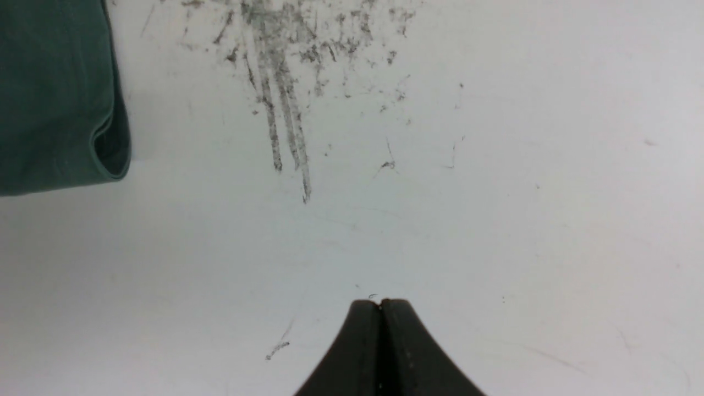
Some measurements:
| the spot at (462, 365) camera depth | 26.5 cm |
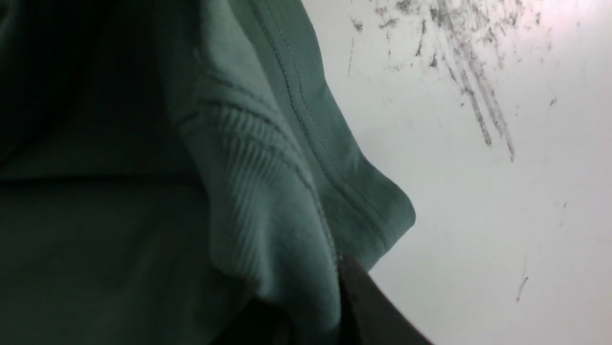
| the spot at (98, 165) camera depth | 14.4 cm |
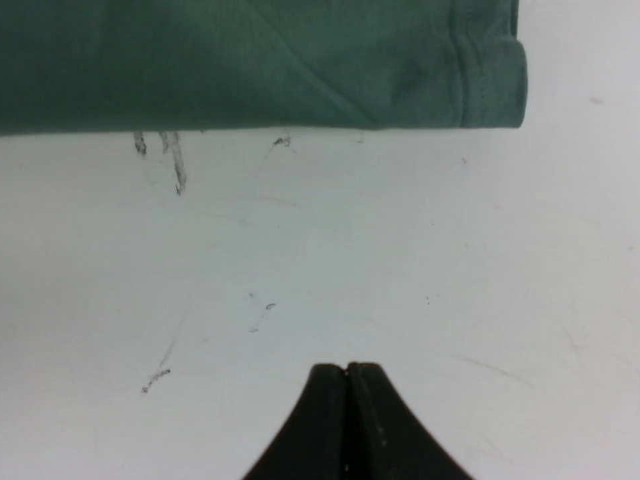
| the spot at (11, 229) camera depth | 26.8 cm |
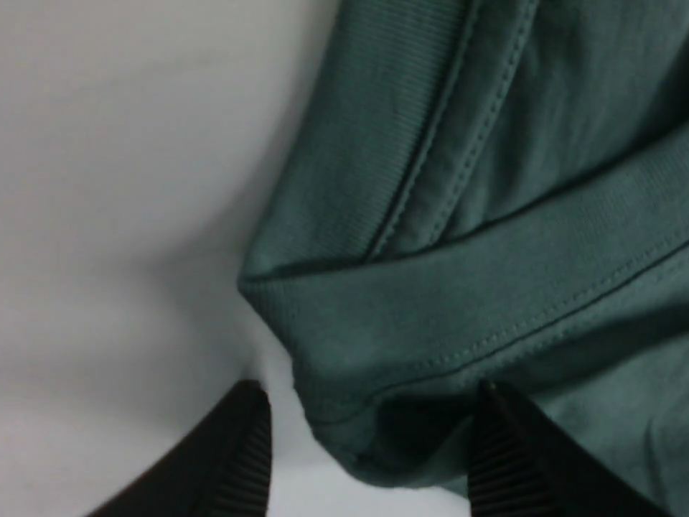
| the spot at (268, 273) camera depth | 10.7 cm |
